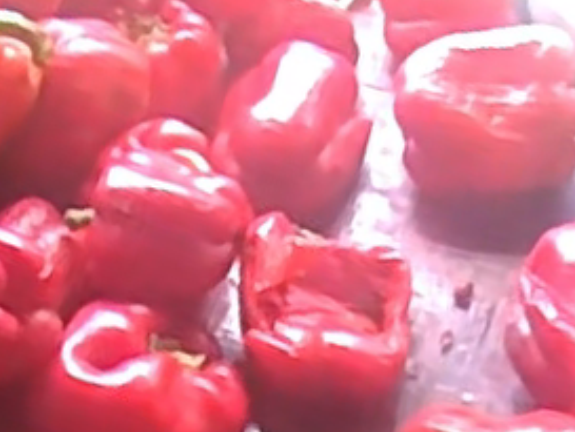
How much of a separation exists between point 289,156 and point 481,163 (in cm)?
9.7

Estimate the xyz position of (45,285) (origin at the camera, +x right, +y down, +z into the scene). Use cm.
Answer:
(-9.7, 2.8, 54.2)

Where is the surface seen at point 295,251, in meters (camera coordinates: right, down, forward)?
(0.004, 0.016, 0.599)

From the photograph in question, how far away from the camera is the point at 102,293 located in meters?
0.588

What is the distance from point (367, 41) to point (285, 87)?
12.5 cm

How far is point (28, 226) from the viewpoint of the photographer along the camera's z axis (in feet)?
2.010

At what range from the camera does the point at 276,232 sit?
1.978 ft

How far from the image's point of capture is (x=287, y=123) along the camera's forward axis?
662mm

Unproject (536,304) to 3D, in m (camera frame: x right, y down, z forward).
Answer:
(0.108, 0.039, 0.572)

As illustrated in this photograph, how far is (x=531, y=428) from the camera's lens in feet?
1.698

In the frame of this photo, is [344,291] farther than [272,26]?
No

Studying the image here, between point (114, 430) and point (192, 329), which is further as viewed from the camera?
point (192, 329)

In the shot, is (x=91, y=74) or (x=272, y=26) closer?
(x=91, y=74)

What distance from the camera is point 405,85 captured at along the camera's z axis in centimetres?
67.1

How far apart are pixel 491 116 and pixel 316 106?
0.091 meters

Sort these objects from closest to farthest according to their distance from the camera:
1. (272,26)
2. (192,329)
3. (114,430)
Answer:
(114,430)
(192,329)
(272,26)

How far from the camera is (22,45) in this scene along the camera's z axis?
59.9 centimetres

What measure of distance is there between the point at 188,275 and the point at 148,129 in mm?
98

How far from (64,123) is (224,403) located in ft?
0.546

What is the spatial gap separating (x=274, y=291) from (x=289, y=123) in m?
0.109

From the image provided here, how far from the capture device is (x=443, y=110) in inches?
26.21

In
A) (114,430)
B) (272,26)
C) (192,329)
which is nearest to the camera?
(114,430)

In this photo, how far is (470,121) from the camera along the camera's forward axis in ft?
2.170
